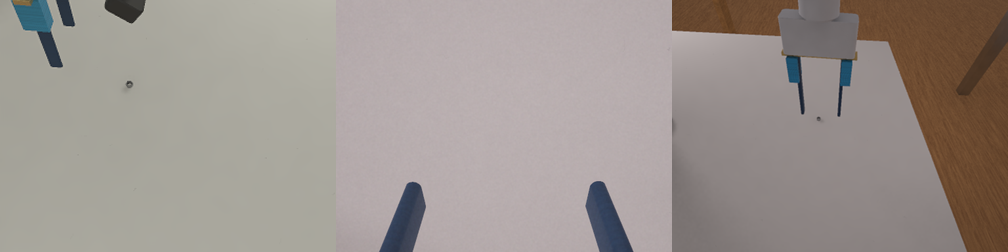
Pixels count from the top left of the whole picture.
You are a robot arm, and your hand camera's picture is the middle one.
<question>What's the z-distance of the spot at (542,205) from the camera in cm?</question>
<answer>26.4 cm</answer>
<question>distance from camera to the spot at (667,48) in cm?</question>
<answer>17.5 cm</answer>
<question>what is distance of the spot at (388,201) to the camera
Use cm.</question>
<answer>25.7 cm</answer>
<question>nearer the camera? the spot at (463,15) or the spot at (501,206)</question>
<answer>the spot at (463,15)</answer>
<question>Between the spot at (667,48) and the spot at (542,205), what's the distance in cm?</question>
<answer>16.8 cm</answer>
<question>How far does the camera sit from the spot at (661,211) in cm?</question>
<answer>27.2 cm</answer>
